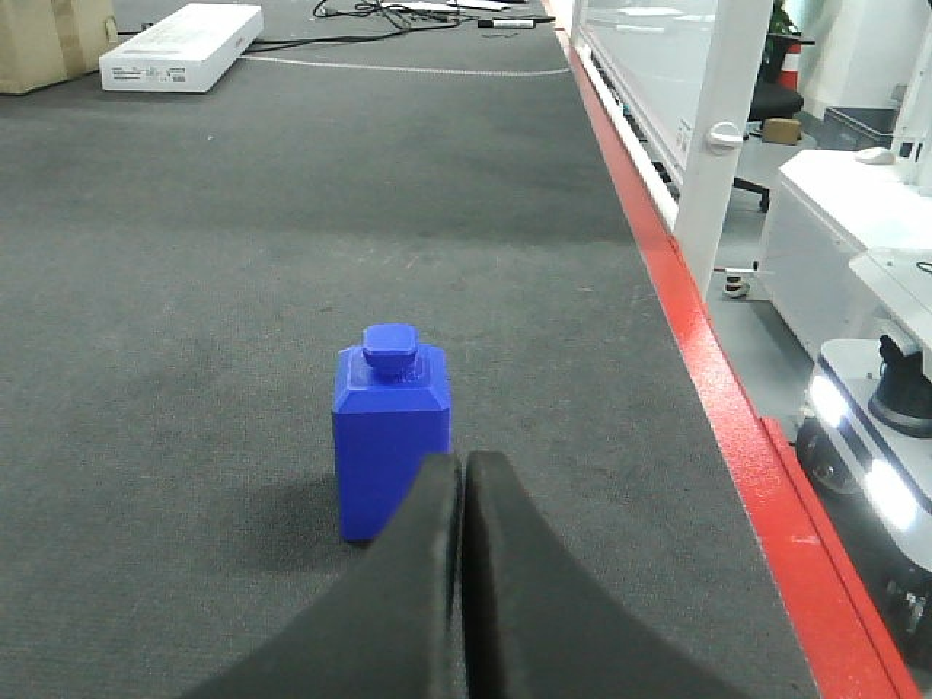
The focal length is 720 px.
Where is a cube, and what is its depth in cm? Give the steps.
Position in the image: (391, 439)
Endpoints: (334, 432), (450, 432)
Size in pixels = 450 - 334 = 116 px
Real size ≈ 4.5 cm
Depth = focal length · real size / size in pixels = 720 · 4.5 / 116 = 27.9 cm
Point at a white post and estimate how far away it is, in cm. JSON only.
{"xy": [721, 139], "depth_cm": 56.3}
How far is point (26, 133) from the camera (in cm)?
81.8
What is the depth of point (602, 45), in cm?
133.4
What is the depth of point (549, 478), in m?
0.35
